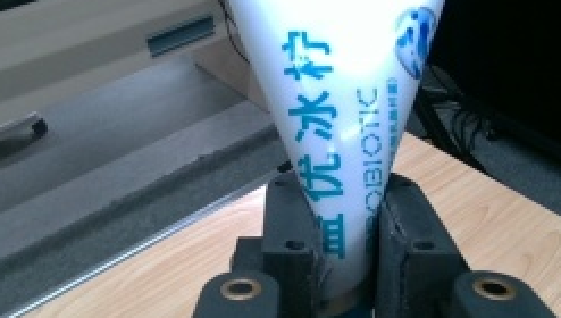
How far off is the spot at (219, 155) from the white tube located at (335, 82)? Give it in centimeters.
About 157.7 cm.

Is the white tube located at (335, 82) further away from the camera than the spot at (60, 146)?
no

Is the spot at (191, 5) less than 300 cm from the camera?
yes

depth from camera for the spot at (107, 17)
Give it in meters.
I'd say 1.328 m.

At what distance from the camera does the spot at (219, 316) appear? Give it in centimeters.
Looks like 6.5 cm.

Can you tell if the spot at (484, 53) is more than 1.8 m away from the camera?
no

